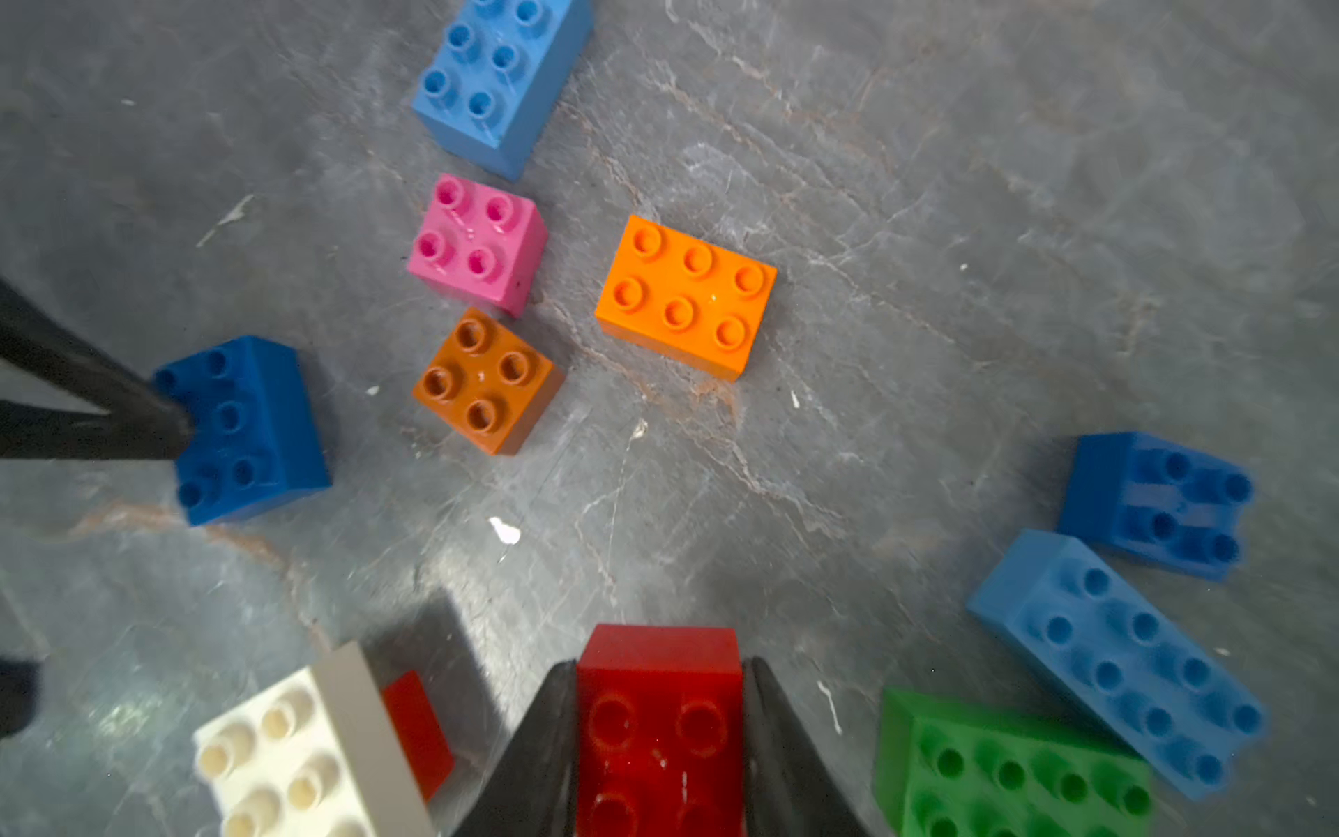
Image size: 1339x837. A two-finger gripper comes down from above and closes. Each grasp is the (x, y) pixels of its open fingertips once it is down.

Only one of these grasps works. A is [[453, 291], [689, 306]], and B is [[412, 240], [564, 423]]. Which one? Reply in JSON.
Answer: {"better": "B", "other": "finger_hits_object"}

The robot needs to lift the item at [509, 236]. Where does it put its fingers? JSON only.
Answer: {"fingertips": [[457, 467], [529, 192]]}

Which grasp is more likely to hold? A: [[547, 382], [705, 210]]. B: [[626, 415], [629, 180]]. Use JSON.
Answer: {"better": "B", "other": "blocked"}

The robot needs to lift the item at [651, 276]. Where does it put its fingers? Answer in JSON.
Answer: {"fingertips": [[654, 391], [712, 228]]}

